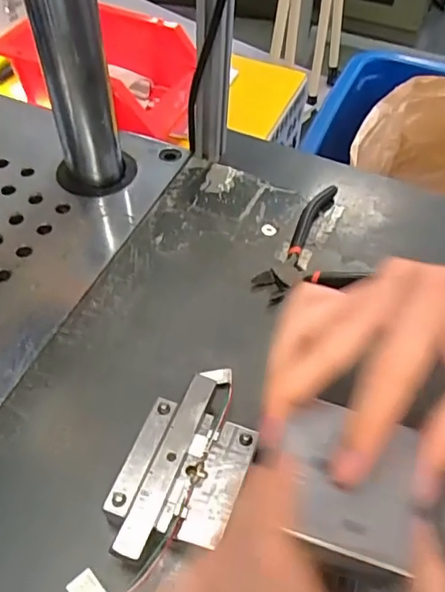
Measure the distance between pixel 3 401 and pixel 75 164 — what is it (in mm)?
197

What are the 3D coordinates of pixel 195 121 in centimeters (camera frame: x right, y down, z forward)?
(-2.2, -14.0, 44.2)

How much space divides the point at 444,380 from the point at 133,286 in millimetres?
216

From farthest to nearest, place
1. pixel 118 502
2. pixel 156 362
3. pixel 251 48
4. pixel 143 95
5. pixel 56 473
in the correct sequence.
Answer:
pixel 251 48, pixel 143 95, pixel 156 362, pixel 56 473, pixel 118 502

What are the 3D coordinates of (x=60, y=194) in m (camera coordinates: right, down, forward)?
(-0.127, -0.080, 0.432)

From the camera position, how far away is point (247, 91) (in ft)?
2.200

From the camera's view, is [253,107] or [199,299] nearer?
[199,299]

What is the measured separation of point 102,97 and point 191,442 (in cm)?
25.9

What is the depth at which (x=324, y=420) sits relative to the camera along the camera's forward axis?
0.764ft

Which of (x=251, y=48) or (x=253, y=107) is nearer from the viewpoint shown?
(x=253, y=107)

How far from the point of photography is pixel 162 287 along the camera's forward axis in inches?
14.81

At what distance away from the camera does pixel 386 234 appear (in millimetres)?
437

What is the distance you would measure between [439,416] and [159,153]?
1.081 feet

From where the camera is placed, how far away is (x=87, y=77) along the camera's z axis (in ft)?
1.243

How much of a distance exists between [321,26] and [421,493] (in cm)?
183.1

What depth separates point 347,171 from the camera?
46.2 cm

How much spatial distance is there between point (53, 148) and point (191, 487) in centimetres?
32.0

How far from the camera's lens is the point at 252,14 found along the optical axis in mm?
2587

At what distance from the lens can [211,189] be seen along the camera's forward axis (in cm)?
44.3

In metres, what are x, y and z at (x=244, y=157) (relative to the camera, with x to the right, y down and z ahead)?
(0.019, -0.118, 0.468)

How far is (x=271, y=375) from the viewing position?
0.250m

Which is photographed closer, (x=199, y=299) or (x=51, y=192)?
(x=199, y=299)

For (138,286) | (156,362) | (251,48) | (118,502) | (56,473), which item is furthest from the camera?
(251,48)
